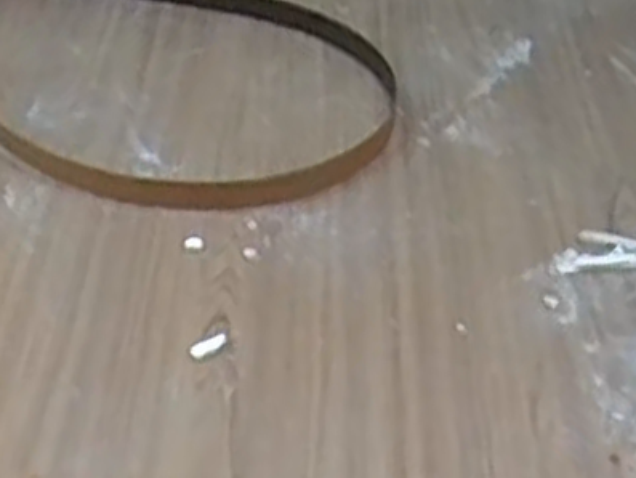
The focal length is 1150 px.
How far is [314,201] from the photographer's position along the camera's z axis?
118.1 centimetres

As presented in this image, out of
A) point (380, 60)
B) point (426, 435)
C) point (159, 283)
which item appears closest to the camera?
point (426, 435)

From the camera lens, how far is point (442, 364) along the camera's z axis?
102.5 centimetres

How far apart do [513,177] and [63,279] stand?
487 mm

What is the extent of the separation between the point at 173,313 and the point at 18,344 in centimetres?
13.9

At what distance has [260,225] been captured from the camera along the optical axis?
45.39 inches

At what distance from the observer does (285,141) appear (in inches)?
49.45

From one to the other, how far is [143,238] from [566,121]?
1.669ft

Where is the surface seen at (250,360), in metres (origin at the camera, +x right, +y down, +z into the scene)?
(-0.059, 0.106, 1.013)

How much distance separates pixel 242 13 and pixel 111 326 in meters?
0.584

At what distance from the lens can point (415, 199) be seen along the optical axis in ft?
3.904

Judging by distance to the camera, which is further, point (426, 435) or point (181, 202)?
point (181, 202)

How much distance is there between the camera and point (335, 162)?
3.929ft

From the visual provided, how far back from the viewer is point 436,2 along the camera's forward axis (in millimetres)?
1525

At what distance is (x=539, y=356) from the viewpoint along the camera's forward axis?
3.337 feet

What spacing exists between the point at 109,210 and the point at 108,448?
0.304 m

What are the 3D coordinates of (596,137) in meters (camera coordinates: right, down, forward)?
(0.313, -0.114, 1.283)

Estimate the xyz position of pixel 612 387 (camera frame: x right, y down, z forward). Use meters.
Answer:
(0.254, 0.127, 0.996)

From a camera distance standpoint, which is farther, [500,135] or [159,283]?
[500,135]

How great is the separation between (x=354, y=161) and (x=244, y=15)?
1.198 feet

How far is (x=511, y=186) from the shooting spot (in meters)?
1.216

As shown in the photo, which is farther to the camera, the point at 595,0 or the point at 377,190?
the point at 595,0

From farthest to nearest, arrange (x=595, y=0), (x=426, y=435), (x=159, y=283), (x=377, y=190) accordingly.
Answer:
(x=595, y=0) > (x=377, y=190) > (x=159, y=283) > (x=426, y=435)
